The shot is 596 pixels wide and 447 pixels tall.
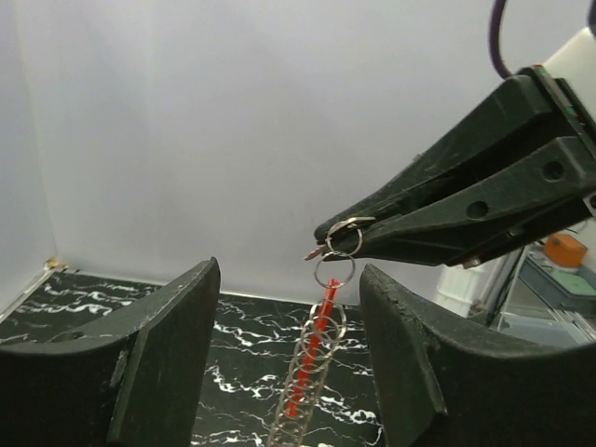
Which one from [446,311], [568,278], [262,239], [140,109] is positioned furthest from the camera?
[568,278]

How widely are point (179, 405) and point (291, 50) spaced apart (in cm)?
65.3

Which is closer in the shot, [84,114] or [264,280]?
[84,114]

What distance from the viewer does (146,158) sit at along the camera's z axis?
0.75 m

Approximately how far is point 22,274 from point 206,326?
2.756ft

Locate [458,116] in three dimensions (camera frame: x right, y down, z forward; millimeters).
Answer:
(315, -205, 681)

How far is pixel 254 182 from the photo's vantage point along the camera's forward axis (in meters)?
0.76

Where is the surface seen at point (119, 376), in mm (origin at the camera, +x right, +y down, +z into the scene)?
(-31, 27, 66)

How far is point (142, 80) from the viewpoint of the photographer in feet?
2.23

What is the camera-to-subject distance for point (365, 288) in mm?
134

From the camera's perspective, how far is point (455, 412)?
62 mm

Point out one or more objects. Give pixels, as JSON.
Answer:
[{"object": "small silvery wire ring", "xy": [343, 240]}]

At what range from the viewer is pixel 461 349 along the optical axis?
6.2 centimetres

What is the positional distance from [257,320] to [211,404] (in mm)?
211

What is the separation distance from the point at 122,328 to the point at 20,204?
0.83 meters

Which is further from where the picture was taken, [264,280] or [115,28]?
[264,280]

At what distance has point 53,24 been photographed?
2.111 feet

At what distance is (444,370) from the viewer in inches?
2.56
